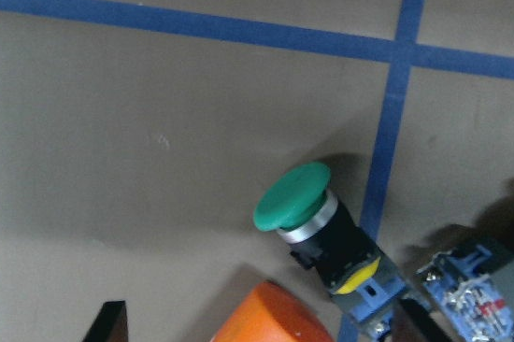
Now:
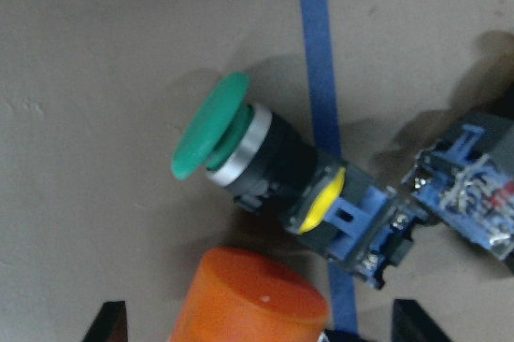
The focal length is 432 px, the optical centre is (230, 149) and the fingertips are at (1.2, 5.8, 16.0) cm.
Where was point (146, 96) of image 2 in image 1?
[245, 155]
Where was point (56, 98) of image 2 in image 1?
[182, 140]
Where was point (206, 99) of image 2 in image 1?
[291, 173]
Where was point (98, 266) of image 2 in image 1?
[171, 269]
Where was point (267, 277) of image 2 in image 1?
[301, 317]
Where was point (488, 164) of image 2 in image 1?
[487, 282]
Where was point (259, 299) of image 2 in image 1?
[293, 332]
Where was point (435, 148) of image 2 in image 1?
[450, 254]
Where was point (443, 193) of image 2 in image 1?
[447, 293]
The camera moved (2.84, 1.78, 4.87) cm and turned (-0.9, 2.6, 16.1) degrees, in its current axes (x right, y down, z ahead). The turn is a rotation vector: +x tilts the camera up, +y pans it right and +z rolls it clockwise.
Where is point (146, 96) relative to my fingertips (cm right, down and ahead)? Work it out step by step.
In image 1: (245, 155)
Lens distortion: small
With the camera's turn undone = (245, 155) rotated by (0.9, -2.6, -16.1) degrees = (226, 147)
Disparity in x = 226 − 146 = 80 px
Pixels from centre = 226 − 230 = -4 px
Depth = (focal length × move right − pixels from centre × move ahead) / disparity = (432 × 2.84 − (-4) × 4.87) / 80 = (1226.88 − (-19.48)) / 80 = 1246.36 / 80 = 15.6 cm
Right of the camera = (x − centre x) × depth / focal length = (146 − 230) × 15.6 / 432 = -3.0 cm
Down from the camera = (y − centre y) × depth / focal length = (96 − 149) × 15.6 / 432 = -1.9 cm
From the fingertips = (right, down, depth) − fingertips = (-3.0, -1.9, 15.6) − (1.2, 5.8, 16.0) = (-4.2, -7.7, -0.4) cm
If I closed now, would that point be between the fingertips? no
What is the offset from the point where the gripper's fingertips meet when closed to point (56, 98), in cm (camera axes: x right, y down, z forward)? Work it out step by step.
In image 1: (182, 140)
Lens distortion: small
With the camera's turn undone = (182, 140) rotated by (0.9, -2.6, -16.1) degrees = (161, 150)
Disparity in x = 161 − 56 = 105 px
Pixels from centre = 161 − 230 = -69 px
Depth = (focal length × move right − pixels from centre × move ahead) / disparity = (432 × 2.84 − (-69) × 4.87) / 105 = (1226.88 − (-336.03)) / 105 = 1562.91 / 105 = 14.9 cm
Right of the camera = (x − centre x) × depth / focal length = (56 − 230) × 14.9 / 432 = -6.0 cm
Down from the camera = (y − centre y) × depth / focal length = (98 − 149) × 14.9 / 432 = -1.8 cm
From the fingertips = (right, down, depth) − fingertips = (-6.0, -1.8, 14.9) − (1.2, 5.8, 16.0) = (-7.2, -7.6, -1.1) cm
If I closed now, would that point be between the fingertips? no
